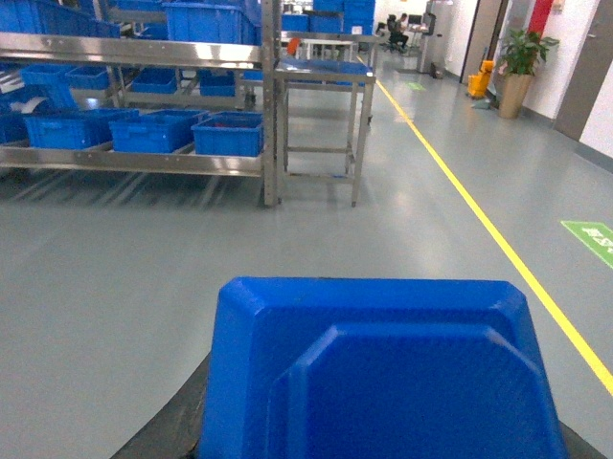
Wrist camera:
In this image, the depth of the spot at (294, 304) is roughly 0.06 m.
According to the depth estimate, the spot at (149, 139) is 2.08 m from the camera.
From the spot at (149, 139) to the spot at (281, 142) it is 0.71 m.
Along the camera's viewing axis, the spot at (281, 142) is 2.25 m out.
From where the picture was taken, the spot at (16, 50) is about 1.78 m away.
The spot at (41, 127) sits 2.06 m from the camera.
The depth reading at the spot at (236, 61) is 1.82 m.
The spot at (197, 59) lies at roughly 1.81 m from the camera.
